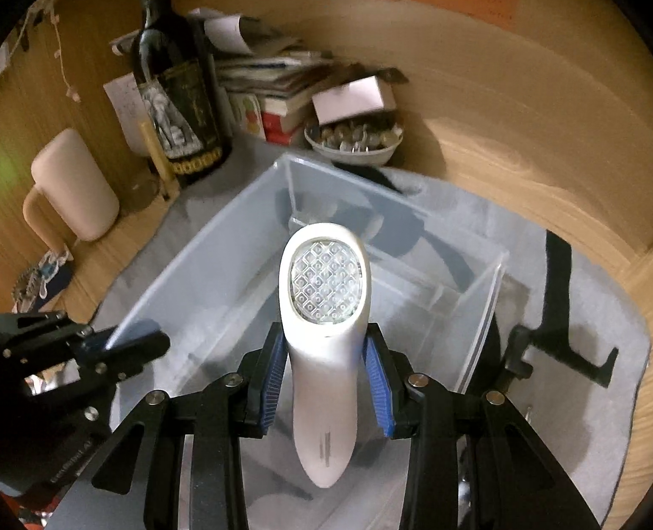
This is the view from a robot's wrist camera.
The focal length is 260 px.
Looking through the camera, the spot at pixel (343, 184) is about sixteen centimetres away.
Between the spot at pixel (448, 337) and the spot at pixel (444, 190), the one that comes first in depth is the spot at pixel (448, 337).
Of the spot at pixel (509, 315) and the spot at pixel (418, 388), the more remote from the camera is the spot at pixel (509, 315).
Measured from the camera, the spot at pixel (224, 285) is seventeen centimetres away.
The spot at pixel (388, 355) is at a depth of nine centimetres.
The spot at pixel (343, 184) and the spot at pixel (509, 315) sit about seventeen centimetres from each other.
